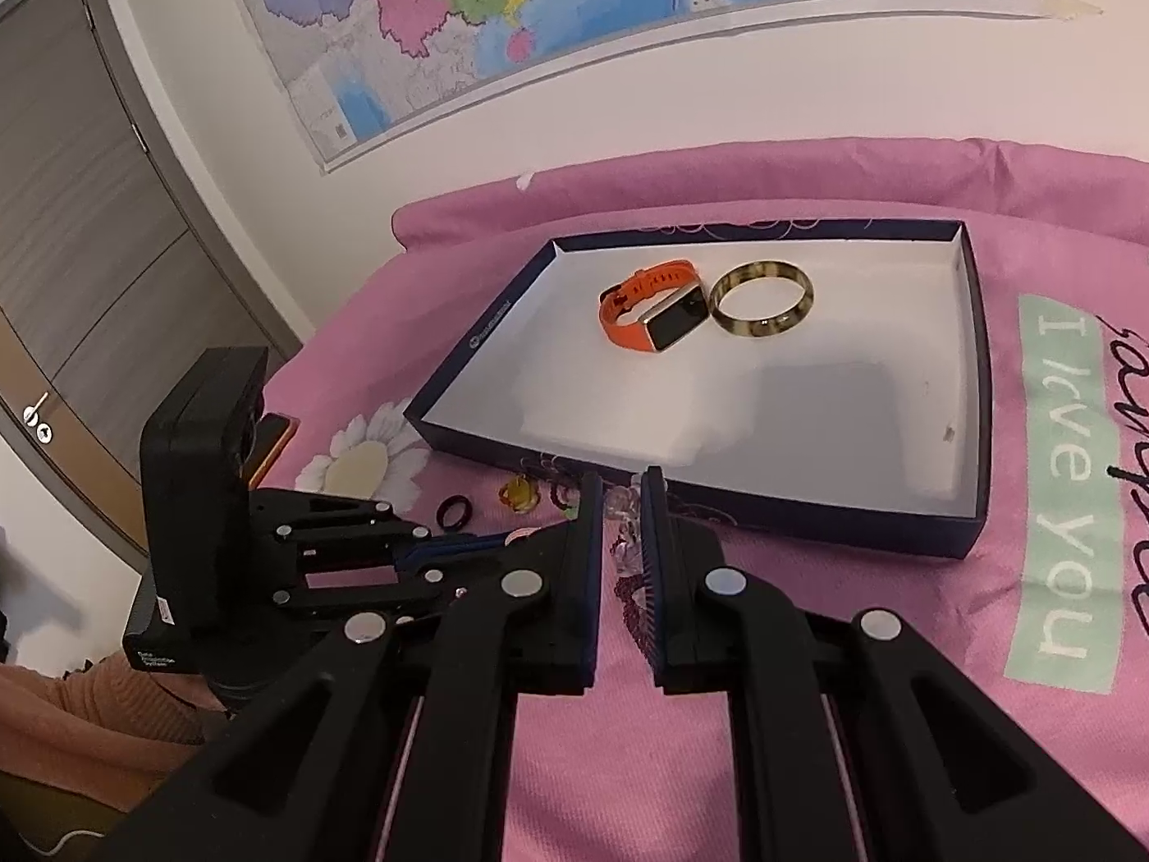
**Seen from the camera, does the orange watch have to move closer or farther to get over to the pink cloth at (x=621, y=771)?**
Closer

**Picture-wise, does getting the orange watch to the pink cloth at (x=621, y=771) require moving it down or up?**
Down

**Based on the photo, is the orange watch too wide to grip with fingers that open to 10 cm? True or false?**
False

